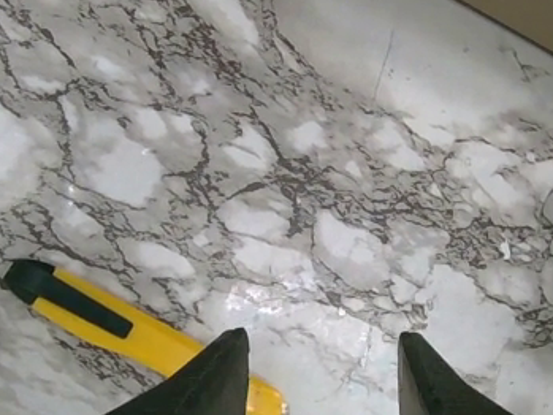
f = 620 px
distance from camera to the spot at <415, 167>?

Depth: 263 millimeters.

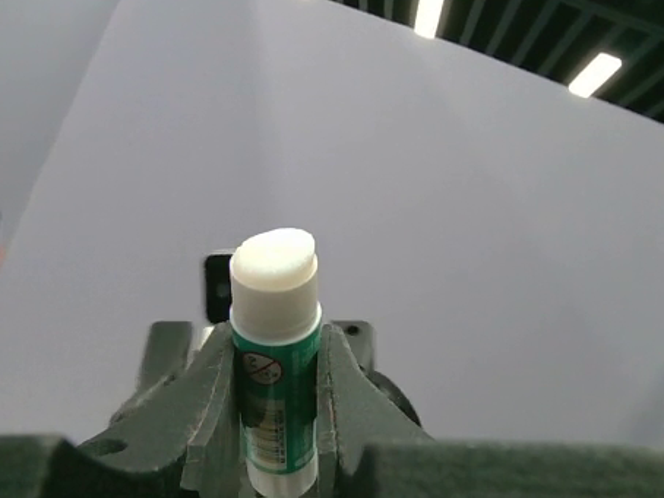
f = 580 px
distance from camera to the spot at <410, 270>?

Depth: 826 millimeters.

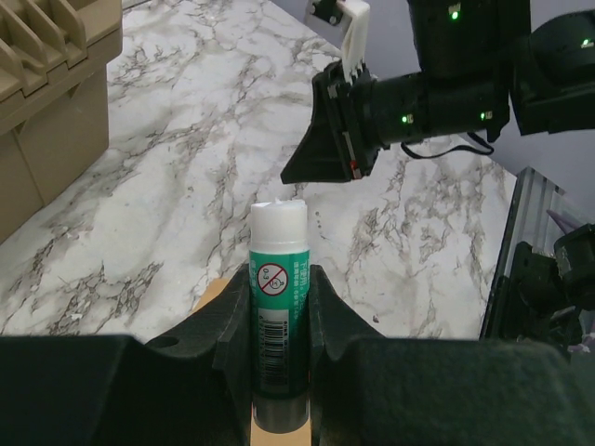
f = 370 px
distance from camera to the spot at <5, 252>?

Depth: 343 millimeters.

